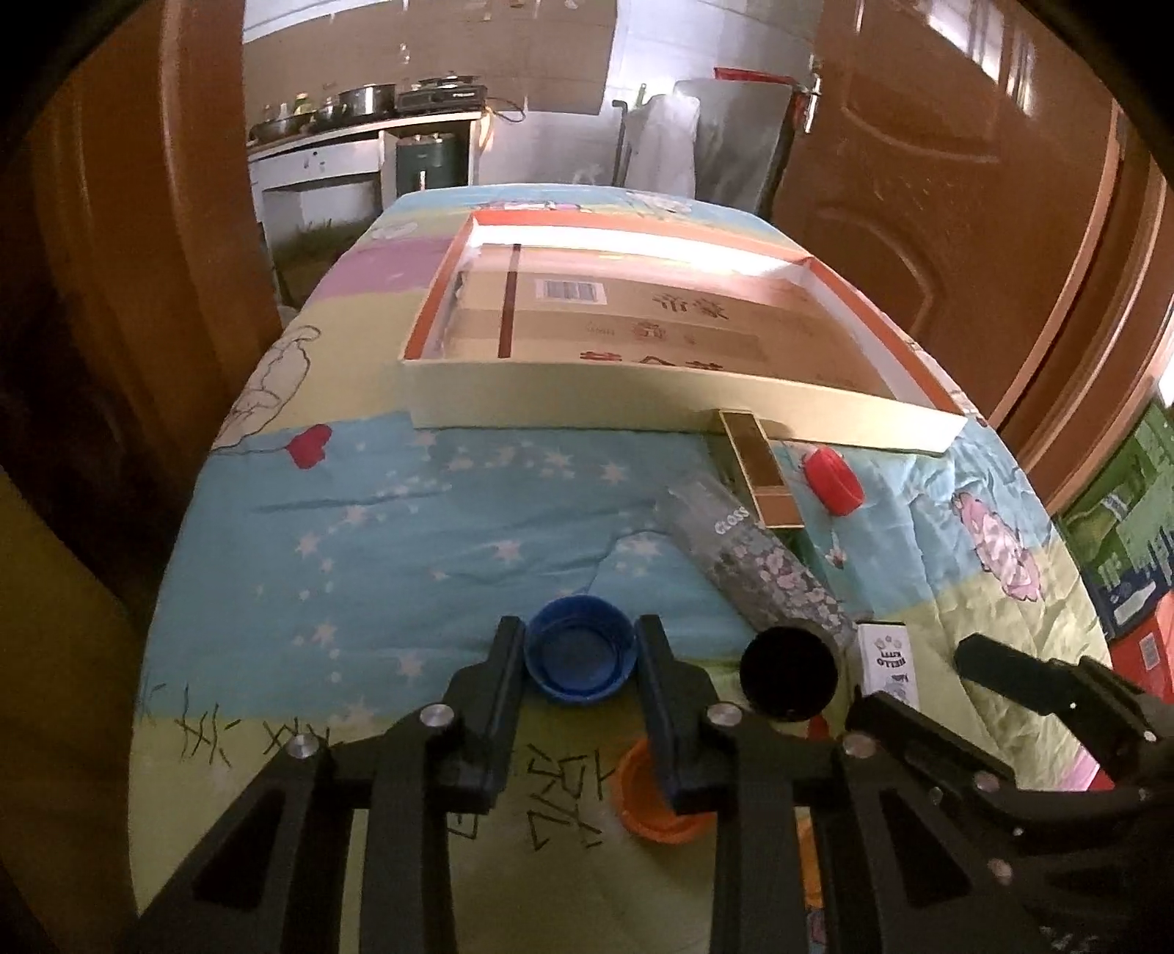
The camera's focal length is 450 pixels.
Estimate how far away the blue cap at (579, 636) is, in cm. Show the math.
Real span ~ 3.0 cm
Edges: (574, 594), (587, 704)
Apparent span = sqrt((587 - 574)**2 + (704 - 594)**2) = 111 px
Distance = focal length * real span / apparent span = 450 * 3.0 / 111 = 12.2 cm
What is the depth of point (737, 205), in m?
1.204
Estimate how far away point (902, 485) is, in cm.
18.9
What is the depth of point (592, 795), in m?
0.102
